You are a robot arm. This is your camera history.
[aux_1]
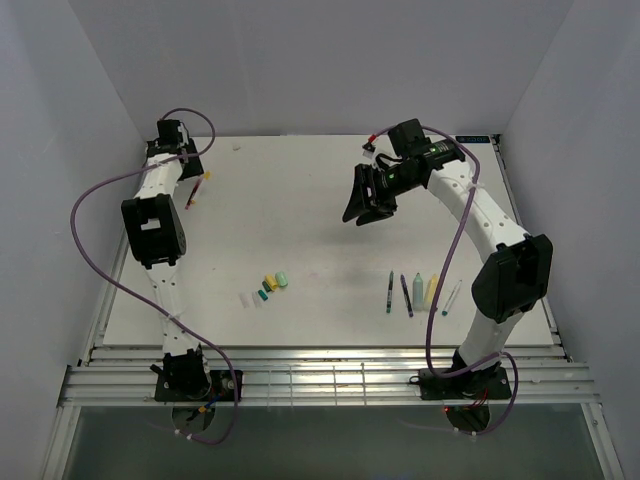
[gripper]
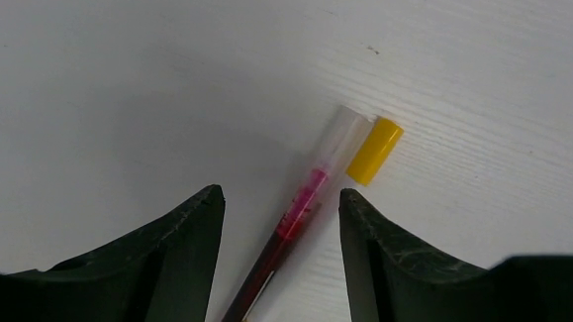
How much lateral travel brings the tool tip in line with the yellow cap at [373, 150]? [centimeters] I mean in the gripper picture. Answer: 4.1 centimeters to the right
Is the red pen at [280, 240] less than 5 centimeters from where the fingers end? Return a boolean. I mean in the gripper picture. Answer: true
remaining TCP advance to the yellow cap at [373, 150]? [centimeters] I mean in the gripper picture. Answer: 2.9 centimeters
